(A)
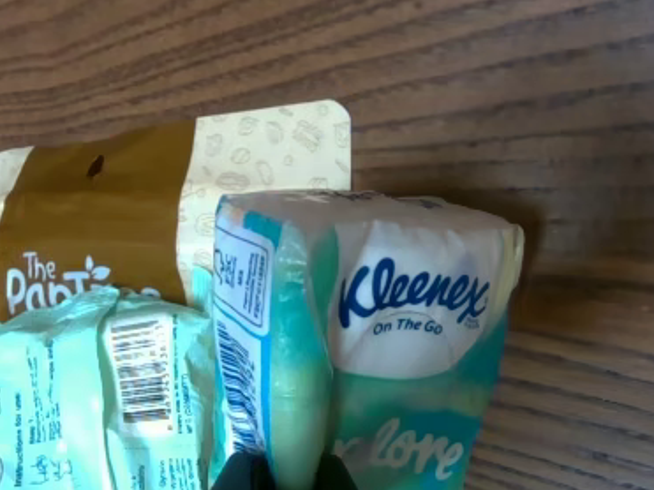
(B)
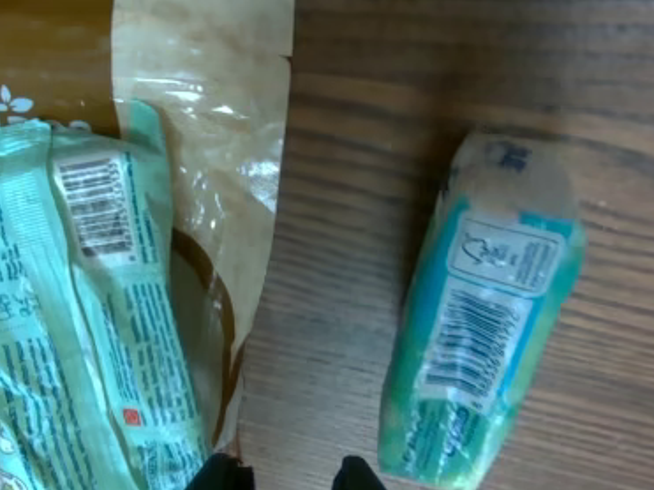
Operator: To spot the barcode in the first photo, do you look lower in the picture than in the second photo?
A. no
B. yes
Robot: B. yes
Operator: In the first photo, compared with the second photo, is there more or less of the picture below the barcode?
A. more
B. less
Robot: B. less
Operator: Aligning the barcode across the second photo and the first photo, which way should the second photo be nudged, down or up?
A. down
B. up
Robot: A. down
